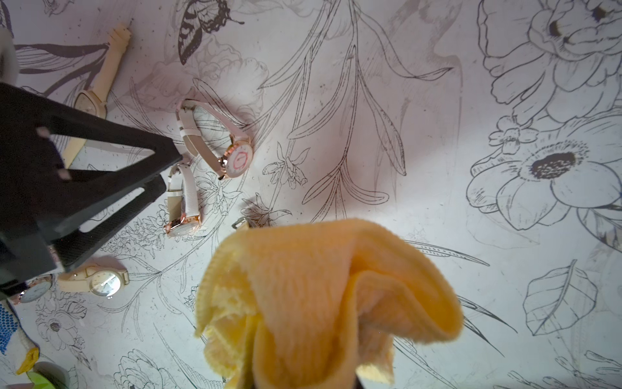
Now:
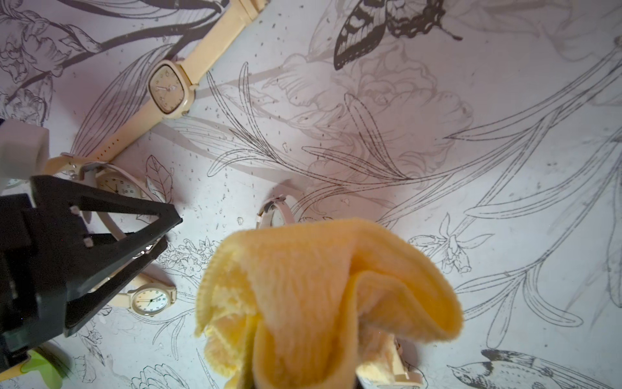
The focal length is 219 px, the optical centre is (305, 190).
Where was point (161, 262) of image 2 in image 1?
[113, 250]
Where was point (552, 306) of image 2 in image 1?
[365, 190]
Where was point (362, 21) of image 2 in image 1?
[188, 30]
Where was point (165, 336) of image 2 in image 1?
[129, 320]
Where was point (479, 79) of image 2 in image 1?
[262, 44]
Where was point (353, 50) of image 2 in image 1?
[189, 48]
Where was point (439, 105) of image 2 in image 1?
[247, 68]
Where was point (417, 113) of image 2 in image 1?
[236, 78]
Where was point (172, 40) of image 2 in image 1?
[85, 77]
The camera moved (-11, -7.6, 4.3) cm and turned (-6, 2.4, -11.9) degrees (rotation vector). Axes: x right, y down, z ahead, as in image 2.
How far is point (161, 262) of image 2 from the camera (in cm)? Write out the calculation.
In image 1: (113, 250)
Lens distortion: small
With the camera's turn undone = (113, 250) rotated by (6, -2.4, 11.9) degrees = (93, 186)
Shift in y = 186 - 262 = -76 px
Pixels from centre = 186 - 190 = -4 px
Depth = (focal length * move down - pixels from centre * move ahead) / shift = (219 * (-7.6) - (-4) * 4.3) / (-76) = (-1664.4 - (-17.2)) / (-76) = -1647.2 / (-76) = 21.7 cm
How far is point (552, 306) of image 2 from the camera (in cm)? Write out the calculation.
In image 1: (365, 190)
Lens distortion: small, but non-square pixels can throw off triangulation
Estimated depth ~ 13.4 cm
